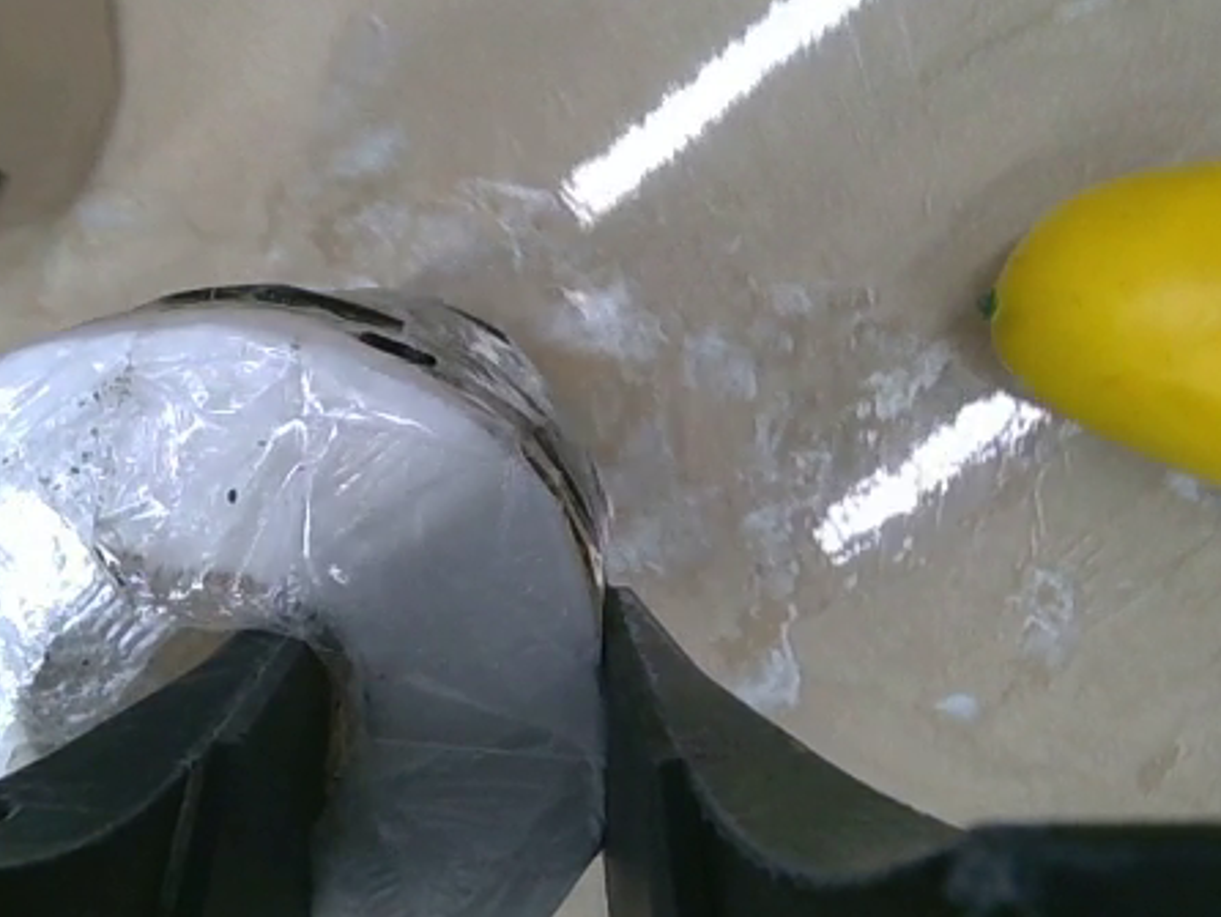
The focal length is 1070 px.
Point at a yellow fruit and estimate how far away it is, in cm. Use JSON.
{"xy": [1194, 310], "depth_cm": 19.4}
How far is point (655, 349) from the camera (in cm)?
26.5
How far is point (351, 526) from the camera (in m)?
0.114
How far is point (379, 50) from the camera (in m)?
0.265
